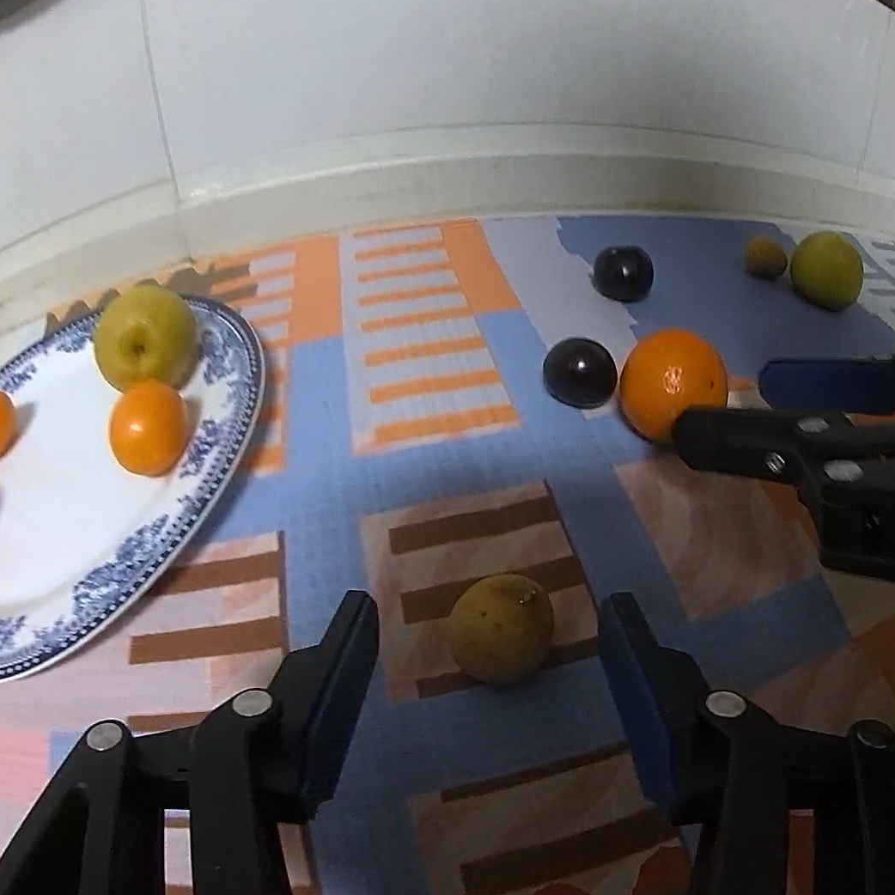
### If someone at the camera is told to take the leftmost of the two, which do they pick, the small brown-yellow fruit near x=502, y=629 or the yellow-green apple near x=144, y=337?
the yellow-green apple

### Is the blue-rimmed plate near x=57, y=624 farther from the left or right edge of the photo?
right

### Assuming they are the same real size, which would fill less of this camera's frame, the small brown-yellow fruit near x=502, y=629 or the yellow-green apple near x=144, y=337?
the yellow-green apple

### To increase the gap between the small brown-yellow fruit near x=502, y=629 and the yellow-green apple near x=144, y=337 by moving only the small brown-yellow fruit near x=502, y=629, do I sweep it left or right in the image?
right

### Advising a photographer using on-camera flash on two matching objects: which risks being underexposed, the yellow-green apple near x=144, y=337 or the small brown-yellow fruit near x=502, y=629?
the yellow-green apple

